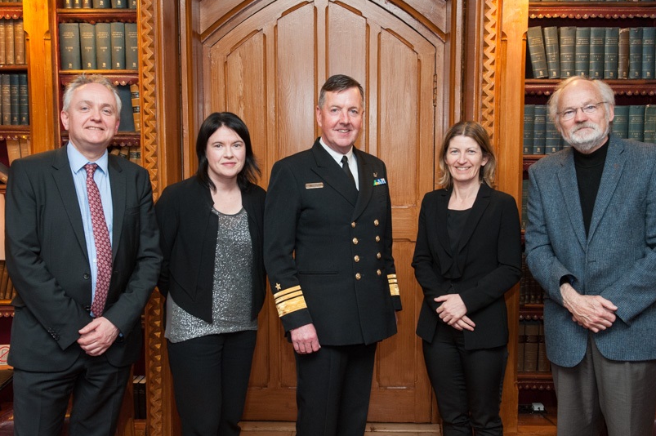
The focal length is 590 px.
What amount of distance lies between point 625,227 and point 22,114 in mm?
2892

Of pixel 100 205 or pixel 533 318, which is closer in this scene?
pixel 100 205

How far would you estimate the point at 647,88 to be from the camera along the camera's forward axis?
2989 millimetres

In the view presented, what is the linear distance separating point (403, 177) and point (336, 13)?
1.02 m

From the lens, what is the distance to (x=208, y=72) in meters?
3.42

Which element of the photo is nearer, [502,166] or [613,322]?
[613,322]

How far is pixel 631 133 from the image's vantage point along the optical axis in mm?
2997

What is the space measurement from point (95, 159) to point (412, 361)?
7.26 feet

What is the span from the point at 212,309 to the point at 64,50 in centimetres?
164

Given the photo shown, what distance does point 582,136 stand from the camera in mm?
2207

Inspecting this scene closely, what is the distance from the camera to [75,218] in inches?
82.3

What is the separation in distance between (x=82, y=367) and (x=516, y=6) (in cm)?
248

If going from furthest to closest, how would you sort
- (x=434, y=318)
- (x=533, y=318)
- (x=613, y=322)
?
1. (x=533, y=318)
2. (x=434, y=318)
3. (x=613, y=322)

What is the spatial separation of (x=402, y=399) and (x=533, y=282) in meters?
1.12

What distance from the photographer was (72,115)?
2144 millimetres

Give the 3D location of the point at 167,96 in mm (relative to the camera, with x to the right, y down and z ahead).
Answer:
(-806, -611, 2985)

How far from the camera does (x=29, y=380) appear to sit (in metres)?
2.10

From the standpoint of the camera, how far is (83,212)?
2.15 meters

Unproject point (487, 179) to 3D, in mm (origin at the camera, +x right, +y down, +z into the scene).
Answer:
(703, -171, 2612)

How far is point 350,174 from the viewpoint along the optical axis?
2.34 meters

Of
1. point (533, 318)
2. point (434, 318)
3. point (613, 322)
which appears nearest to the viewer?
point (613, 322)

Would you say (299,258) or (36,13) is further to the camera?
(36,13)

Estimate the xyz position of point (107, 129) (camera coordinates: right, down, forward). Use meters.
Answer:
(-0.81, -0.32, 2.17)
